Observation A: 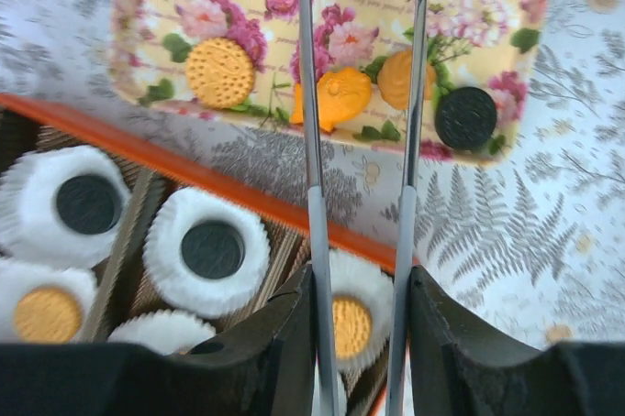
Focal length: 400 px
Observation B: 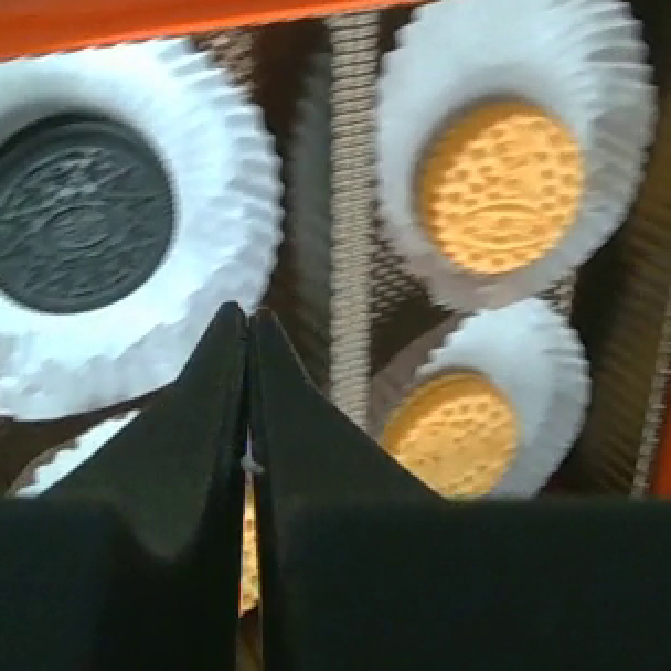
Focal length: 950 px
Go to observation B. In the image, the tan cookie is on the right.
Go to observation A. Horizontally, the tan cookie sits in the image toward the left.
